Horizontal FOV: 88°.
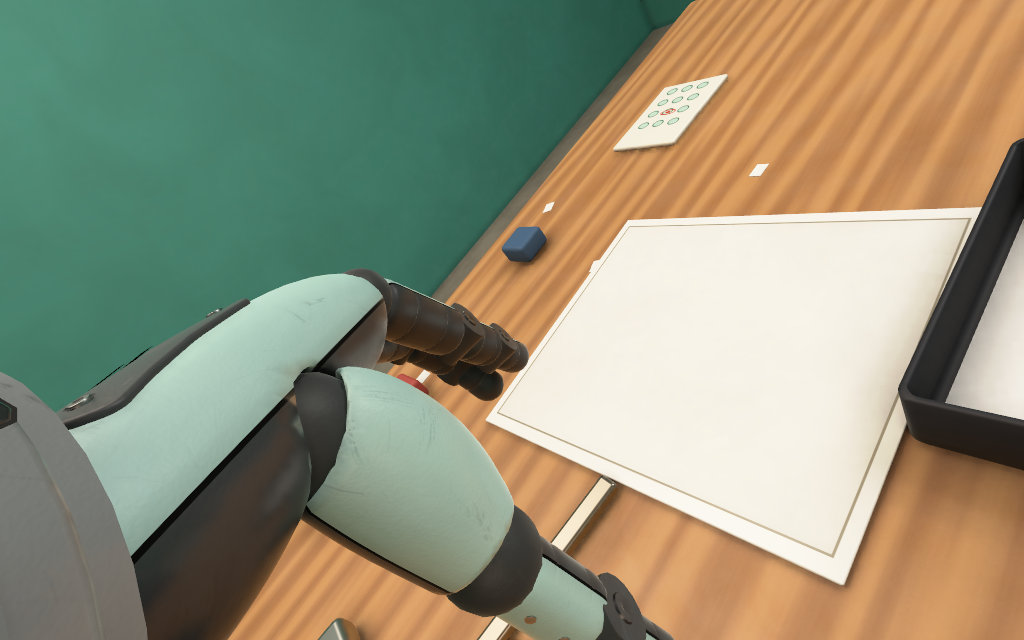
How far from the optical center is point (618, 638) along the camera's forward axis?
9.6 centimetres

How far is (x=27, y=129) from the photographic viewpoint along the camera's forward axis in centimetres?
168.9

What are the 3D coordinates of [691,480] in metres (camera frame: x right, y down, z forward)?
(0.137, 0.122, 0.405)

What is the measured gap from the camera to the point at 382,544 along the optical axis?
3.03 inches

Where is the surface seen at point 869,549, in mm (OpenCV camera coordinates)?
(211, 136, 314)

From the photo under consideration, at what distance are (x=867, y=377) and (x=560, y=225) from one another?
0.488 metres

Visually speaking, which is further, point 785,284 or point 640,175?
point 640,175

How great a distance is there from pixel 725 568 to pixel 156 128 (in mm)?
2251

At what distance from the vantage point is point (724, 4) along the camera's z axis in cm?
101.0

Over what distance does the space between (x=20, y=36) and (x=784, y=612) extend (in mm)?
2401

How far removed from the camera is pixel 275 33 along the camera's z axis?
6.854ft

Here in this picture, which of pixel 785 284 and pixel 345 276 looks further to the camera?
pixel 785 284

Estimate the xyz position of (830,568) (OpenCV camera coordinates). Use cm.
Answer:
(18.9, 14.7, 31.5)

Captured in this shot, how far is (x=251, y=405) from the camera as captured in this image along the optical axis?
0.215 feet

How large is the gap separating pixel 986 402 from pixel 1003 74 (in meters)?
0.375

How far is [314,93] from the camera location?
2204 millimetres

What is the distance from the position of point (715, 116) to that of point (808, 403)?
50.4 cm

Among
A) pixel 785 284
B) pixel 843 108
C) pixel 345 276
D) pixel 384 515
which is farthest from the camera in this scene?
pixel 843 108

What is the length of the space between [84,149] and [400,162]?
1.156 metres

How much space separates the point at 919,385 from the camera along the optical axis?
12.83 inches

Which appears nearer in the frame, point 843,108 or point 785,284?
point 785,284

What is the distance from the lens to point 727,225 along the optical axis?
0.578 metres

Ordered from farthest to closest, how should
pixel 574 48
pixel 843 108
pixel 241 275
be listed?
pixel 574 48
pixel 241 275
pixel 843 108
